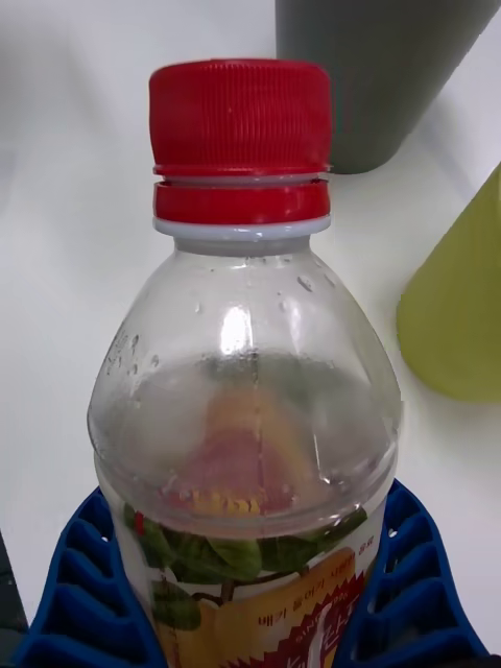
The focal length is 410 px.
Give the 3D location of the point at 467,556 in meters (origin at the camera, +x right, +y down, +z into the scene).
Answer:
(0.207, 0.206, 0.379)

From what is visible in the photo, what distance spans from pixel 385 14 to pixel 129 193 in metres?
0.30

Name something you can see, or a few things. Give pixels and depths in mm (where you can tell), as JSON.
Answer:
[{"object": "green bin", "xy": [459, 313], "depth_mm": 303}, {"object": "gray bin", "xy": [371, 74], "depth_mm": 325}, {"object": "plastic bottle", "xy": [244, 418]}]

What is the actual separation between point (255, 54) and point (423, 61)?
0.915 feet

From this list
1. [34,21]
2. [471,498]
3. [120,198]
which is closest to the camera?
[471,498]

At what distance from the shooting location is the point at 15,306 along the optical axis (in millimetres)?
422

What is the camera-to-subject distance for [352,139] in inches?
16.15

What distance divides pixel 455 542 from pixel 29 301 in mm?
483

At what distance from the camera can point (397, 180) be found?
0.47m

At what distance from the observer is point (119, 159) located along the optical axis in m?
0.47

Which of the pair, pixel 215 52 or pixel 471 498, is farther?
pixel 215 52

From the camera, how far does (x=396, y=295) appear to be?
0.44 m

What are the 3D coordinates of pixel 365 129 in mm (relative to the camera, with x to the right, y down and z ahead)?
(116, -201, 395)

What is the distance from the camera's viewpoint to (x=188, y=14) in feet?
1.72

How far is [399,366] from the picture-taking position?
0.42 metres

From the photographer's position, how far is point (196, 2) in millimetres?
529

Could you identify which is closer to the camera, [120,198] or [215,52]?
[120,198]

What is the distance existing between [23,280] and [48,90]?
0.805 feet
